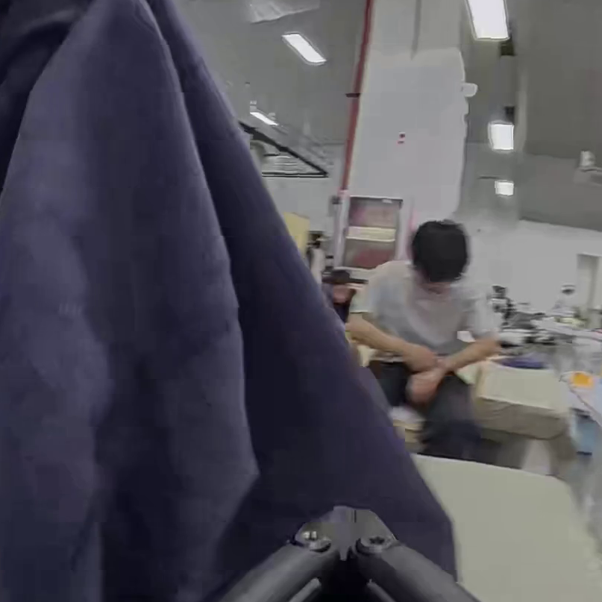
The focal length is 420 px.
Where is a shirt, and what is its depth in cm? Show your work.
Location: (427, 317)
Opposite edges: (369, 281), (489, 334)
Apparent span = sqrt((489 - 369)^2 + (334 - 281)^2) = 131 px
Physical span: about 51.4 cm
Depth = focal length * physical span / apparent span = 420 * 51.4 / 131 = 164.8 cm
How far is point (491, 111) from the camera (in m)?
8.509
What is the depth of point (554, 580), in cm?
57.4
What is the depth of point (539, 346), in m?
3.768
